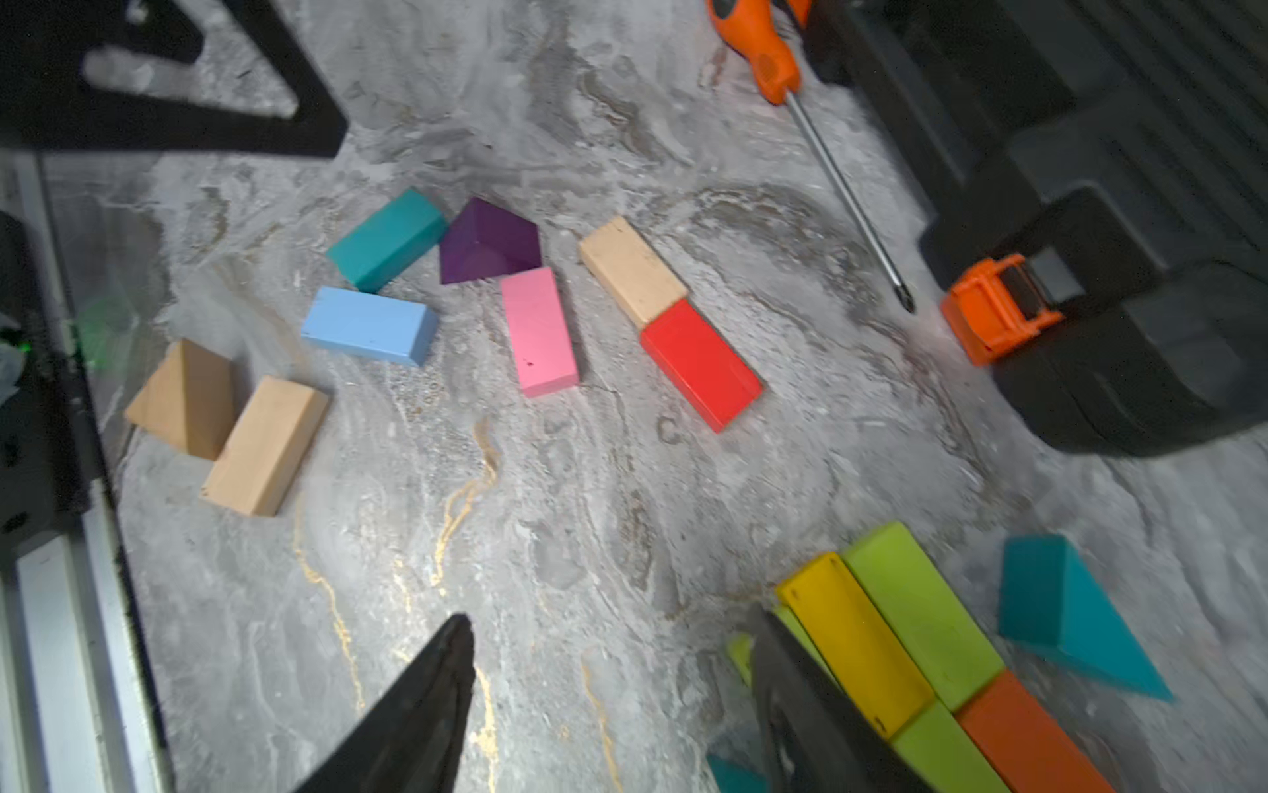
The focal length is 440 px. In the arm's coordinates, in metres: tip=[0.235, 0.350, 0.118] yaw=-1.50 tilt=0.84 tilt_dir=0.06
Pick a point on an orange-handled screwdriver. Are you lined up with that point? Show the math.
Orange-handled screwdriver: pixel (763, 55)
Going straight down, the gripper lands at: (613, 607)
Offset right in the picture ≈ 0.090 m
Offset up in the picture ≈ 0.292 m
Picture right, in the arm's axes = (cos(yaw), sin(yaw)) = (cos(-1.50), sin(-1.50)) = (0.071, -0.997)
Picture up, in the arm's axes = (-sin(yaw), cos(yaw)) = (0.997, 0.071)
Move = offset right × picture right + offset up × picture up = 0.090 × (0.071, -0.997) + 0.292 × (0.997, 0.071) = (0.298, -0.069) m
New position = tip + move = (0.235, 0.350) + (0.298, -0.069) = (0.533, 0.281) m
Distance to move = √(0.298² + (-0.069)²) = 0.306 m
Lined up (within 0.02 m)? 0.306 ≥ 0.02, so no
